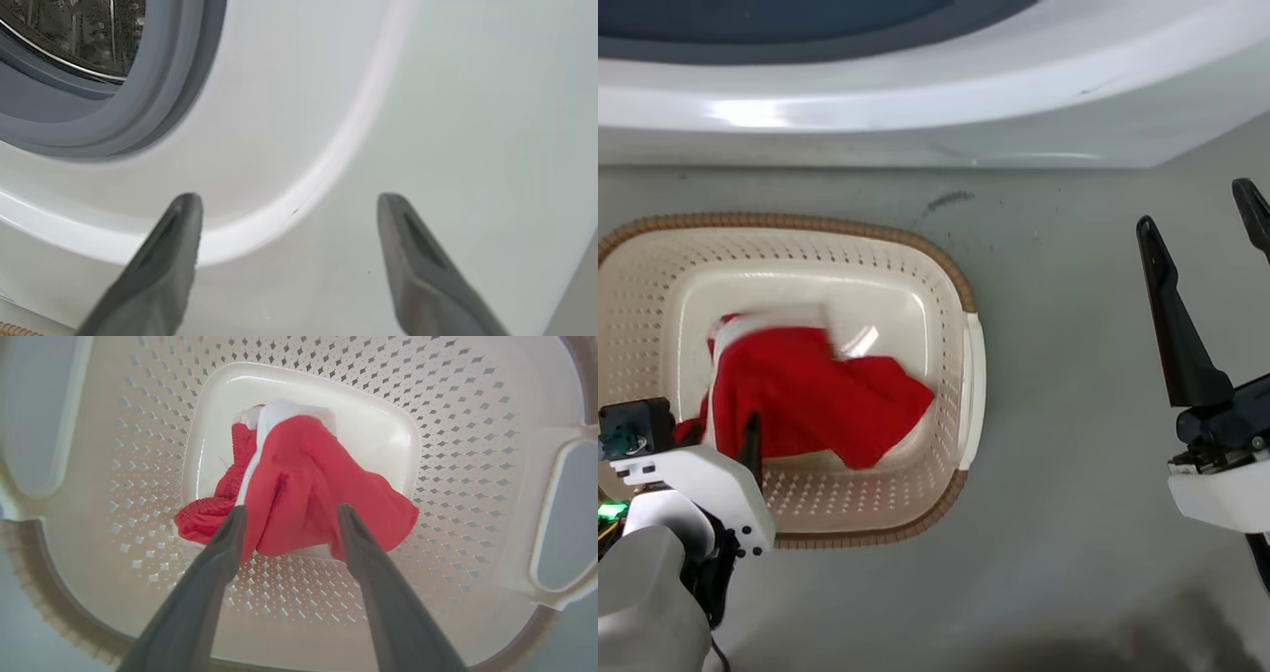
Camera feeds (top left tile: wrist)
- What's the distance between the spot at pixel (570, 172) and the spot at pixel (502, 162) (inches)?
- It comes to 0.8 inches.
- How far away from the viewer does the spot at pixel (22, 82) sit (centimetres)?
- Estimated at 33.1 centimetres.
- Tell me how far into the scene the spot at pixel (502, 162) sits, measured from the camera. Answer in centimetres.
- Close to 15.1 centimetres.
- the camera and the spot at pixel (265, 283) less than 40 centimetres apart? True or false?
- True.
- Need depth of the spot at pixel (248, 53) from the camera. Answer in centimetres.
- Close to 18.5 centimetres.
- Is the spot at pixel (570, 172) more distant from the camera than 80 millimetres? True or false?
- True.
